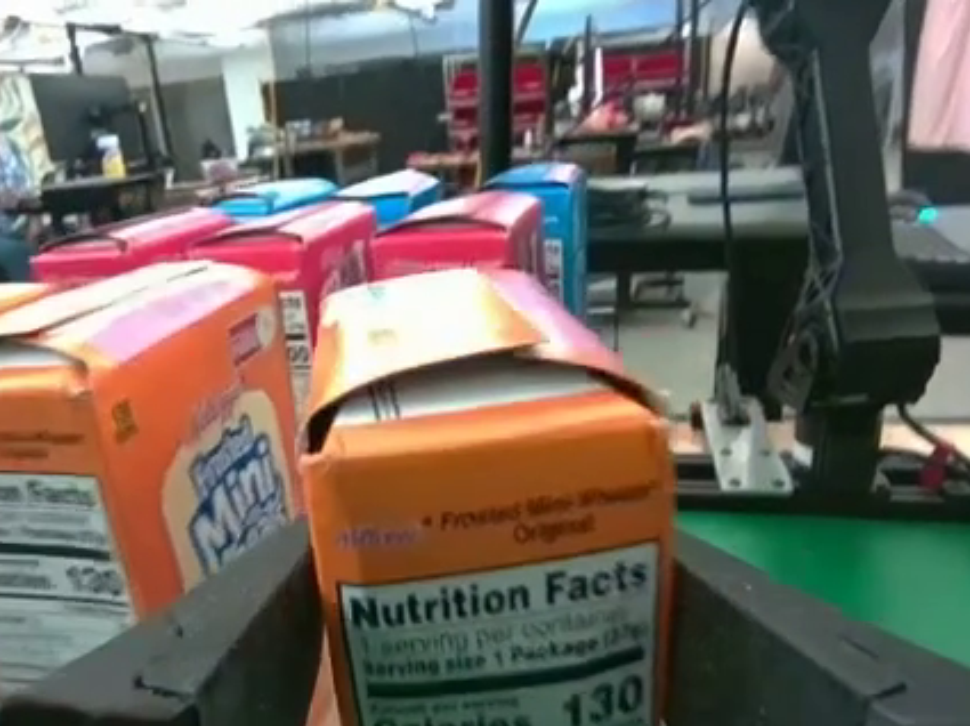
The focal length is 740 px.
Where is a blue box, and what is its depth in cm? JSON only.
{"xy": [553, 181], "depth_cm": 30.0}
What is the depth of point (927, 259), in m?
0.818
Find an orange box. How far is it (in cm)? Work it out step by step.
Location: (487, 464)
Edge pixels: (314, 546), (670, 543)
Size in the image = √((670 - 314)² + (546 - 543)²) = 356 px
Real size ≈ 3.9 cm
Distance from the camera = focal length × real size / size in the image = 740 × 3.9 / 356 = 8.1 cm
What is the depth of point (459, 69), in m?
4.726
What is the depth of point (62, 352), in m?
0.115
